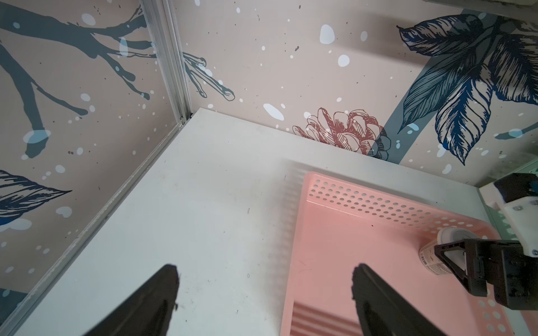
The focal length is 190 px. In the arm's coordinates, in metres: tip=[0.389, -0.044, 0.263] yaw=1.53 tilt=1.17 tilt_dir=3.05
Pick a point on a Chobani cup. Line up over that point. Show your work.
Chobani cup: pixel (449, 235)
Where the gripper would land: (245, 312)
Offset right in the picture: about 0.329 m
Offset up in the picture: about 0.094 m
Picture right, in the arm's axes = (cos(yaw), sin(yaw)) = (cos(1.53), sin(1.53)) = (0.041, 0.999)
Picture up, in the arm's axes = (-sin(yaw), cos(yaw)) = (-0.999, 0.041)
Move = offset right * picture right + offset up * picture up = 0.329 * (0.041, 0.999) + 0.094 * (-0.999, 0.041) = (-0.080, 0.333) m
New position = tip + move = (0.389, -0.044) + (-0.080, 0.333) = (0.309, 0.289) m
Distance to move = sqrt((-0.080)^2 + 0.333^2) = 0.342 m
Lined up already (within 0.02 m)? 0.342 >= 0.02, so no
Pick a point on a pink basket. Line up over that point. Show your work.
Pink basket: pixel (357, 224)
Where the gripper would land: (245, 312)
Offset right in the picture: about 0.224 m
Offset up in the picture: about 0.139 m
Picture right, in the arm's axes = (cos(yaw), sin(yaw)) = (cos(1.53), sin(1.53)) = (0.041, 0.999)
Picture up, in the arm's axes = (-sin(yaw), cos(yaw)) = (-0.999, 0.041)
Move = offset right * picture right + offset up * picture up = 0.224 * (0.041, 0.999) + 0.139 * (-0.999, 0.041) = (-0.130, 0.229) m
New position = tip + move = (0.389, -0.044) + (-0.130, 0.229) = (0.259, 0.185) m
Distance to move = sqrt((-0.130)^2 + 0.229^2) = 0.263 m
Lined up already (within 0.02 m)? 0.263 >= 0.02, so no
